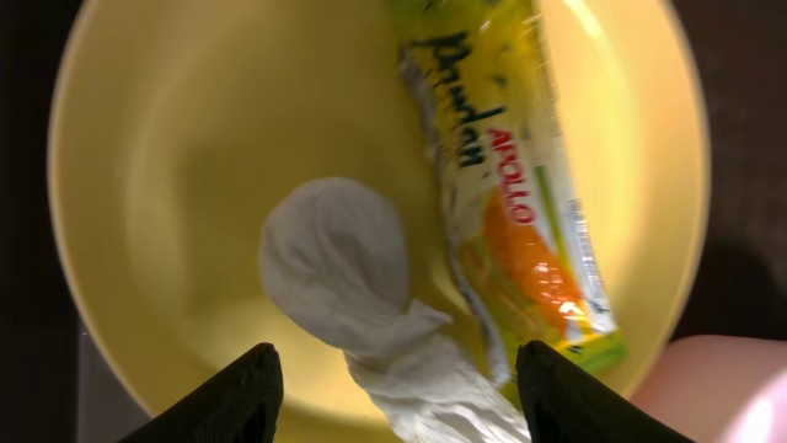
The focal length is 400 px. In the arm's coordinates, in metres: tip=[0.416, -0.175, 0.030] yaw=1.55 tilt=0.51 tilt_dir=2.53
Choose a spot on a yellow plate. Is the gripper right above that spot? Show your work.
Yellow plate: at (230, 99)
Going straight down, the gripper lands at: (381, 348)
Offset right in the image: about -0.038 m
Offset up in the image: about 0.067 m
Image right, in the arm's axes = (cos(yaw), sin(yaw)) = (cos(1.55), sin(1.55)) = (0.021, 1.000)
Image up, in the arm's axes = (-sin(yaw), cos(yaw)) = (-1.000, 0.021)
Move = offset right * image right + offset up * image up = -0.038 * (0.021, 1.000) + 0.067 * (-1.000, 0.021) = (-0.068, -0.037) m
Goal = tip + move = (0.416, -0.175) + (-0.068, -0.037) = (0.348, -0.212) m
Length of the move = sqrt((-0.068)^2 + (-0.037)^2) = 0.077 m
Lined up (within 0.02 m)? 0.077 >= 0.02, so no
